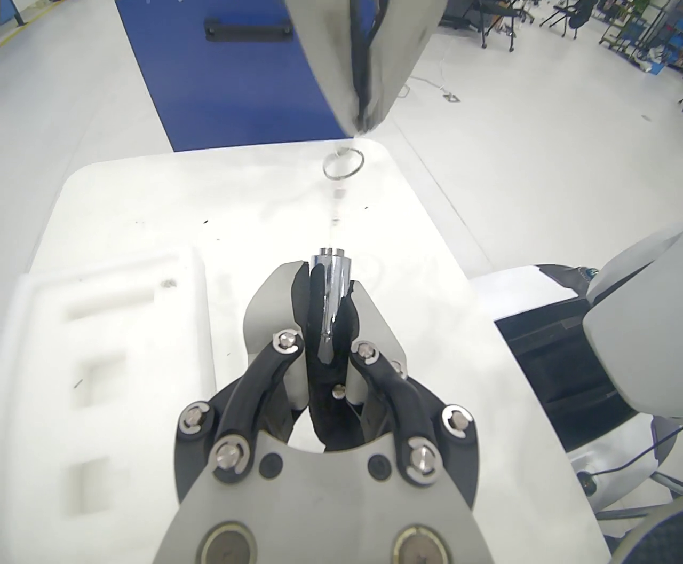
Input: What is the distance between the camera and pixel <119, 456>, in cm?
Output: 20.2 cm.
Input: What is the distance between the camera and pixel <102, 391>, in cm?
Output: 22.9 cm.
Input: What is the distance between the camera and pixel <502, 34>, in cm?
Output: 346.3 cm.
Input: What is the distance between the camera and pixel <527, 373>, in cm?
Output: 61.7 cm.
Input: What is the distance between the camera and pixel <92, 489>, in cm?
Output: 18.8 cm.
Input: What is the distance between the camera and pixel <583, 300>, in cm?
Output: 66.7 cm.
